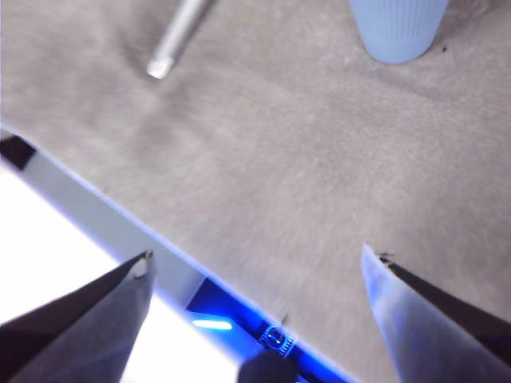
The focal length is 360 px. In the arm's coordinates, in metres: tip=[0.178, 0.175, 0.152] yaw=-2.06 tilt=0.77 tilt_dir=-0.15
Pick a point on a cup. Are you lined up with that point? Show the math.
Cup: pixel (397, 27)
Where the gripper would land if lowered straight down: (321, 291)
Offset right in the image ≈ 0.068 m
Offset up in the image ≈ 0.166 m
Image right, in the arm's axes = (cos(yaw), sin(yaw)) = (cos(-2.06), sin(-2.06)) = (-0.470, -0.883)
Image up, in the arm's axes = (-sin(yaw), cos(yaw)) = (0.883, -0.470)
Move = offset right × image right + offset up × image up = 0.068 × (-0.470, -0.883) + 0.166 × (0.883, -0.470) = (0.115, -0.138) m
New position = tip + move = (0.178, 0.175) + (0.115, -0.138) = (0.293, 0.037) m
Distance to move = √(0.115² + (-0.138)²) = 0.180 m
Lined up (within 0.02 m)? 0.180 ≥ 0.02, so no
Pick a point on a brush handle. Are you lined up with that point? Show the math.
Brush handle: pixel (177, 36)
Where the gripper would land if lowered straight down: (321, 291)
Offset right in the image ≈ -0.138 m
Offset up in the image ≈ 0.259 m
Image right, in the arm's axes = (cos(yaw), sin(yaw)) = (cos(-2.06), sin(-2.06)) = (-0.470, -0.883)
Image up, in the arm's axes = (-sin(yaw), cos(yaw)) = (0.883, -0.470)
Move = offset right × image right + offset up × image up = -0.138 × (-0.470, -0.883) + 0.259 × (0.883, -0.470) = (0.294, 0.000) m
New position = tip + move = (0.178, 0.175) + (0.294, 0.000) = (0.472, 0.175) m
Distance to move = √(0.294² + 0.000²) = 0.294 m
Lined up (within 0.02 m)? 0.294 ≥ 0.02, so no
